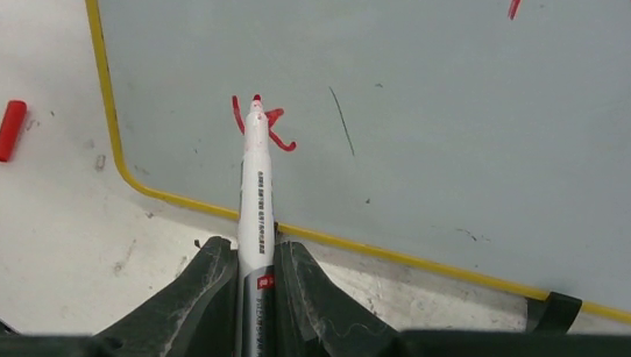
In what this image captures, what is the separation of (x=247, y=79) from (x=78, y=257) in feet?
0.513

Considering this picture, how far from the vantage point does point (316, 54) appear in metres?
0.205

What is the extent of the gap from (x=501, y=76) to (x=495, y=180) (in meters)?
0.047

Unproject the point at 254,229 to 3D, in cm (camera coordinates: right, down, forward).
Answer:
(-1.8, 1.5, 14.5)

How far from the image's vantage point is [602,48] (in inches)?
6.99

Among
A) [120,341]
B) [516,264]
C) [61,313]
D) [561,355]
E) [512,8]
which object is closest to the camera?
[561,355]

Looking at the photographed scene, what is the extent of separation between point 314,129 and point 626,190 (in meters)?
0.124

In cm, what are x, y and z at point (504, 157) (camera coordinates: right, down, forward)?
(7.5, -0.8, 21.0)

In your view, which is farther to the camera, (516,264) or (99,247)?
(99,247)

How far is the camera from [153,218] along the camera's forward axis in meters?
0.295

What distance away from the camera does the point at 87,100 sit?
33.1 centimetres

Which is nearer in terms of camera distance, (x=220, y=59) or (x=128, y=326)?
(x=128, y=326)

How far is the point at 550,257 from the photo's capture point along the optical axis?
23.4 centimetres

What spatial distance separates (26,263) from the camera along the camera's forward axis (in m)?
0.285

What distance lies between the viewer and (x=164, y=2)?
209 millimetres

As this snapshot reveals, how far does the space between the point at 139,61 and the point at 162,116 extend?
3.0 cm

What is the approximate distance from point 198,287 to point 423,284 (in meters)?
0.195

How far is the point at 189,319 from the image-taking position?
8.2cm

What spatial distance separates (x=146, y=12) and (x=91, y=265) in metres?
0.153

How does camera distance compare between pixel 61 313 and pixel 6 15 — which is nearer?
pixel 61 313

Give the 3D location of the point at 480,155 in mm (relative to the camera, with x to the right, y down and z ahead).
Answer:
(66, -9, 212)

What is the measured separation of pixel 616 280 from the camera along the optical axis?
0.761ft

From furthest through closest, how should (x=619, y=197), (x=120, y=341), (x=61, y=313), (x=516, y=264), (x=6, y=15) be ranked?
(x=6, y=15), (x=61, y=313), (x=516, y=264), (x=619, y=197), (x=120, y=341)
